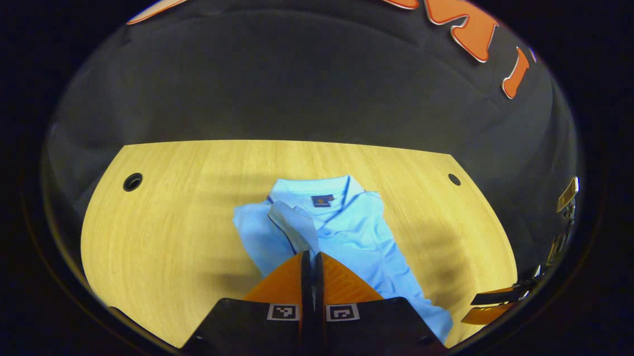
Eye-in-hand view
(1) how far away is the point at <364, 229> from the camera in this shot
I need it in cm.
Solution: 27.5cm
(2) The point at <400, 59> to the point at <404, 267>, how far in cm?
Solution: 42.3cm
(3) Quick one: the point at <262, 117> or the point at <341, 139>, which is farther out from the camera?
Solution: the point at <341, 139>
